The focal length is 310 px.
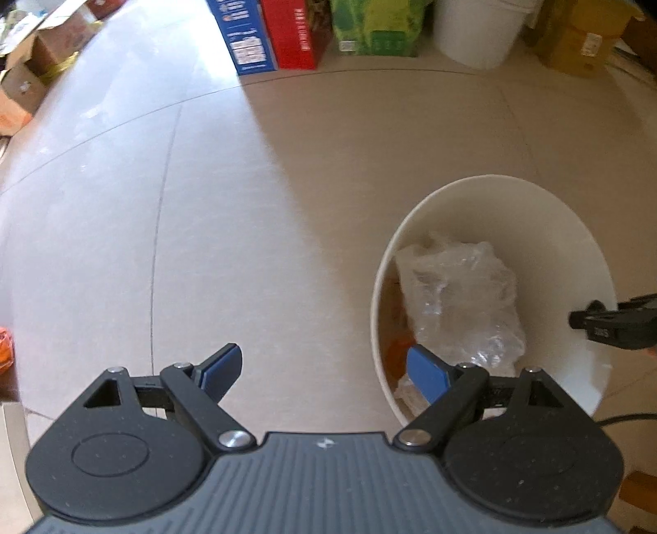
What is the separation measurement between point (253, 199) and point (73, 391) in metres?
0.59

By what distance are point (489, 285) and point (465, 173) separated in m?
0.36

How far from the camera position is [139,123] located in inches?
23.89

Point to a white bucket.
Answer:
[480, 29]

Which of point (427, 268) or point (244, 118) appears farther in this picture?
point (244, 118)

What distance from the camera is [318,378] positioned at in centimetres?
47.0

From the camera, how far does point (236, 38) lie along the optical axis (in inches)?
19.50

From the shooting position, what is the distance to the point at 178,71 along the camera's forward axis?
637mm

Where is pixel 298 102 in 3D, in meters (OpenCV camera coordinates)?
(-0.059, -0.373, 0.577)

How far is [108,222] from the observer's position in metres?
0.55

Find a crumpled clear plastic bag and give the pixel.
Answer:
(460, 300)

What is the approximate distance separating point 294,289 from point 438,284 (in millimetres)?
298

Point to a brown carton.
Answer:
[582,37]

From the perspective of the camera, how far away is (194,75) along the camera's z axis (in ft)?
2.05

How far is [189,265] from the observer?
0.52 m

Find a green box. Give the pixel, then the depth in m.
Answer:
(378,25), 0.507 m

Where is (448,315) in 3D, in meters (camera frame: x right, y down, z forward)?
(0.099, 0.030, 0.235)

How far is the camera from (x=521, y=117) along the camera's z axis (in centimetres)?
54.1

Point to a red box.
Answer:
(296, 29)

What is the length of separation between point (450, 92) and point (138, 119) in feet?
2.52

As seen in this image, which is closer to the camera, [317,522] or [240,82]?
[317,522]

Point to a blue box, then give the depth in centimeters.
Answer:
[241,33], 48.3 centimeters
